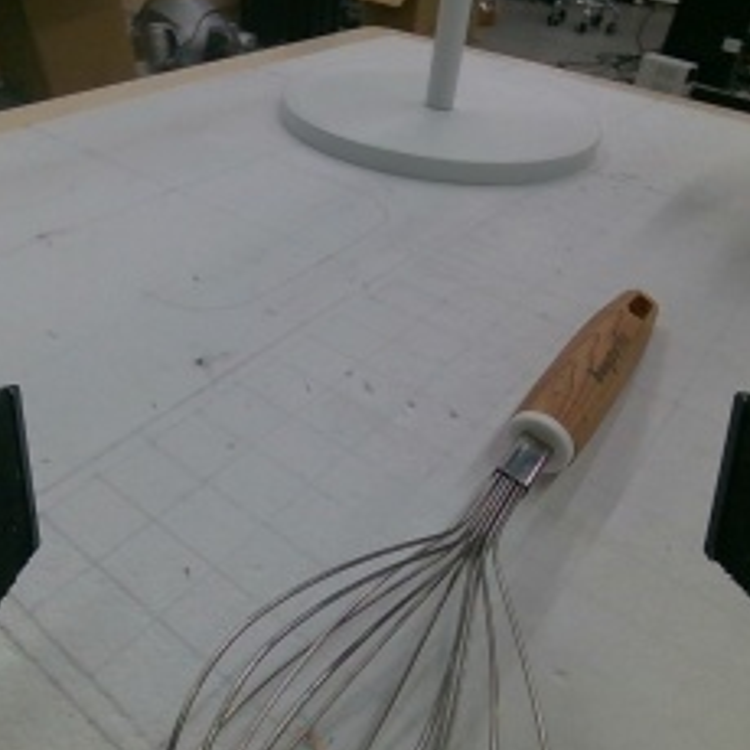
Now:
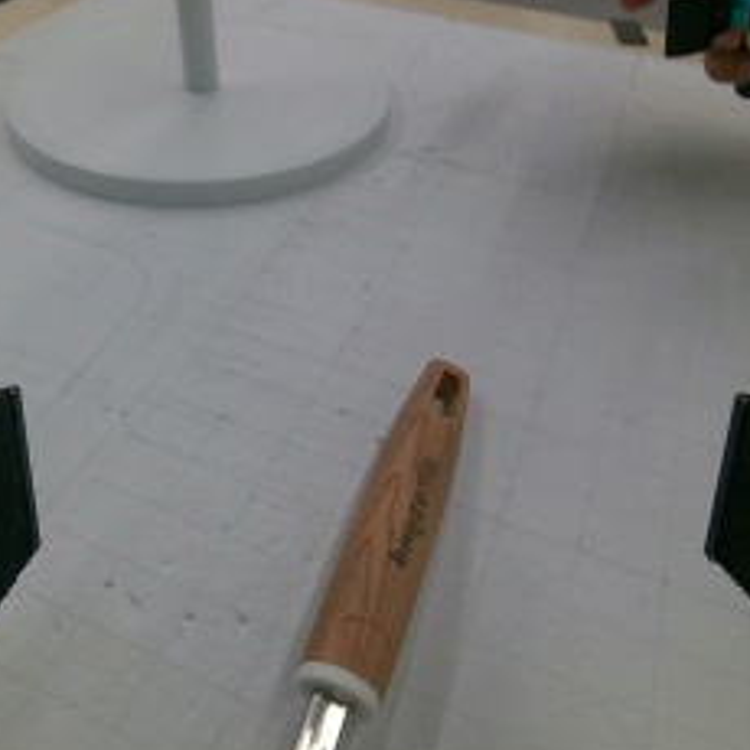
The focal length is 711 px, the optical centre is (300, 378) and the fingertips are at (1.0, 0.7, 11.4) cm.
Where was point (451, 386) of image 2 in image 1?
[642, 308]
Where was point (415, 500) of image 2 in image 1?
[612, 351]
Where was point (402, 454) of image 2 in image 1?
[602, 326]
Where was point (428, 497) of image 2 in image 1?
[622, 354]
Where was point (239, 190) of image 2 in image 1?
[466, 172]
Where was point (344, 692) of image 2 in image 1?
[547, 435]
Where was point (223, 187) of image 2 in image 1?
[454, 167]
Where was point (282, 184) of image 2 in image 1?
[502, 174]
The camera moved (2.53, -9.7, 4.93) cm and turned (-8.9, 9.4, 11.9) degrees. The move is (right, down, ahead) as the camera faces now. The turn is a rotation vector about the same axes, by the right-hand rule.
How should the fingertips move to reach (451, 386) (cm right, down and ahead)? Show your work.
Same point in image 1: (642, 308)
Lens distortion: small
With the camera's turn undone = (642, 308) rotated by (8.9, -9.4, -11.9) degrees = (485, 146)
Disparity in y = 146 − 386 = -240 px
Pixels from centre = 146 − 378 = -232 px
Depth = (focal length × move down − pixels from centre × move ahead) ÷ disparity = (711 × (-9.7) − (-232) × 4.93) ÷ (-240) = (-6896.7 − (-1143.76)) ÷ (-240) = -5752.94 ÷ (-240) = 24.0 cm
Right of the camera = (x − centre x) × depth ÷ focal length = (451 − 300) × 24.0 ÷ 711 = 5.1 cm
Down from the camera = (y − centre y) × depth ÷ focal length = (386 − 378) × 24.0 ÷ 711 = 0.3 cm
From the fingertips = (right, down, depth) − fingertips = (5.1, 0.3, 24.0) − (1.0, 0.7, 11.4) = (4.1, -0.4, 12.6) cm
Between the fingers? no
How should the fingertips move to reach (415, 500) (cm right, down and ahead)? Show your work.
Same point in image 1: (612, 351)
Lens distortion: small
With the camera's turn undone = (612, 351) rotated by (8.9, -9.4, -11.9) degrees = (464, 193)
Disparity in y = 193 − 500 = -307 px
Pixels from centre = 193 − 378 = -185 px
Depth = (focal length × move down − pixels from centre × move ahead) ÷ disparity = (711 × (-9.7) − (-185) × 4.93) ÷ (-307) = (-6896.7 − (-912.05)) ÷ (-307) = -5984.65 ÷ (-307) = 19.5 cm
Right of the camera = (x − centre x) × depth ÷ focal length = (415 − 300) × 19.5 ÷ 711 = 3.2 cm
Down from the camera = (y − centre y) × depth ÷ focal length = (500 − 378) × 19.5 ÷ 711 = 3.3 cm
From the fingertips = (right, down, depth) − fingertips = (3.2, 3.3, 19.5) − (1.0, 0.7, 11.4) = (2.2, 2.6, 8.1) cm
Between the fingers? no
